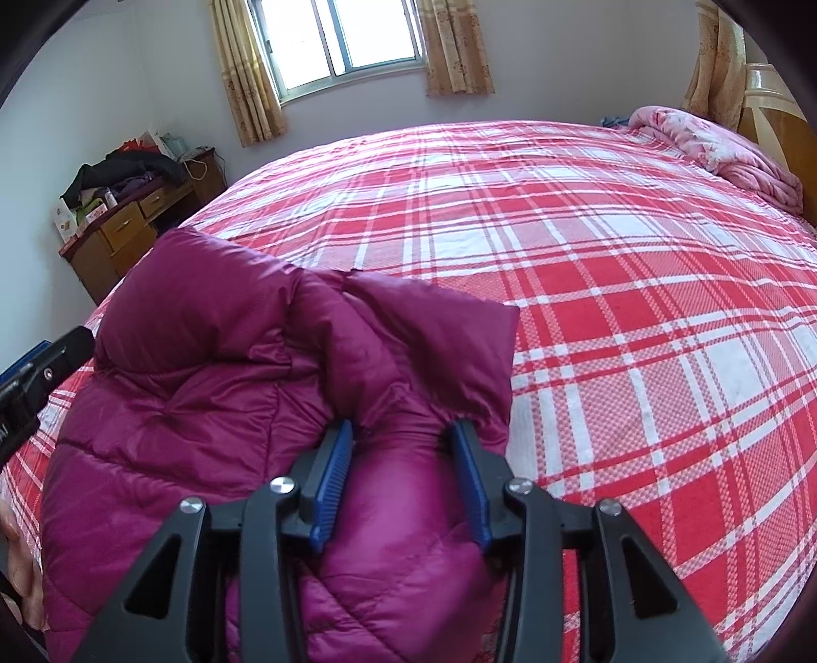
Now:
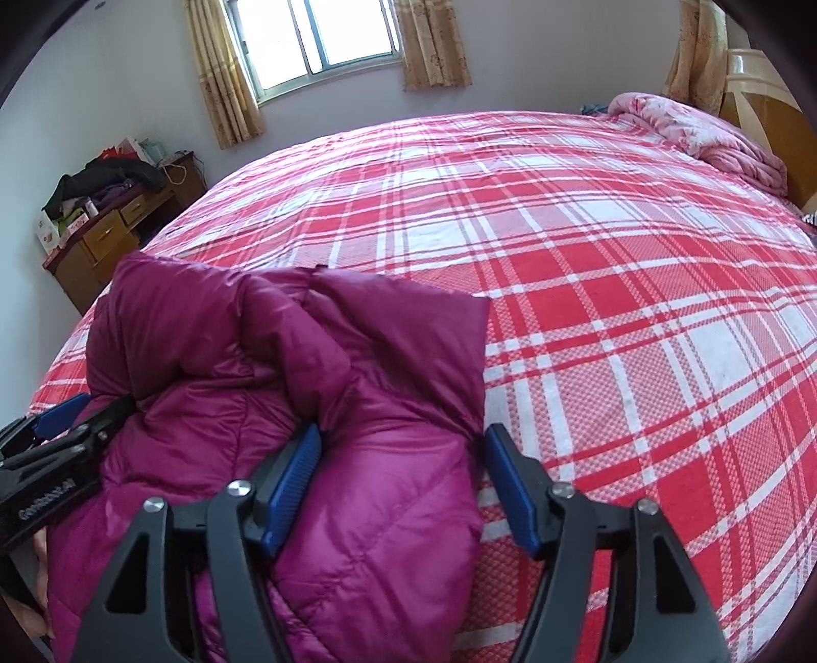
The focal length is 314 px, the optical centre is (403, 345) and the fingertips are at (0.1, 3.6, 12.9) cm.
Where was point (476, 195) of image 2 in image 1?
[501, 204]
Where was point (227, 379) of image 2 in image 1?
[264, 366]
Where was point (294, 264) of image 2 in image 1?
[321, 264]
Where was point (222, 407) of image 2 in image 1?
[252, 402]
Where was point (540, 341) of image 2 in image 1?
[564, 352]
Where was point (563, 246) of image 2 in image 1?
[587, 259]
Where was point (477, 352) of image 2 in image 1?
[507, 359]
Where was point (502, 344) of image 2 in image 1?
[527, 353]
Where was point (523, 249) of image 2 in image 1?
[547, 260]
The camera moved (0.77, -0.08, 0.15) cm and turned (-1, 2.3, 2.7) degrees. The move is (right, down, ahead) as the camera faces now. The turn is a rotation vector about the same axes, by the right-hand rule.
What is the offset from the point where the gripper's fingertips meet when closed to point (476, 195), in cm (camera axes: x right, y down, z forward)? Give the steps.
Match in image 1: (501, 204)
Lens distortion: too large to triangulate
Estimated depth: about 28.5 cm
Right of the camera: about 7.4 cm
Down from the camera: about -15.3 cm
From the fingertips = (right, down, depth) - fingertips = (7.4, -15.3, 28.5) - (0.1, 3.6, 12.9) = (7.3, -18.9, 15.6) cm
Between the fingers? no
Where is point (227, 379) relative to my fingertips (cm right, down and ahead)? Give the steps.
Match in image 1: (264, 366)
Lens distortion: too large to triangulate
Estimated depth: about 12.8 cm
Right of the camera: about -8.1 cm
Down from the camera: about 1.5 cm
From the fingertips = (right, down, depth) - fingertips = (-8.1, 1.5, 12.8) - (0.1, 3.6, 12.9) = (-8.2, -2.1, -0.1) cm
Between the fingers? no
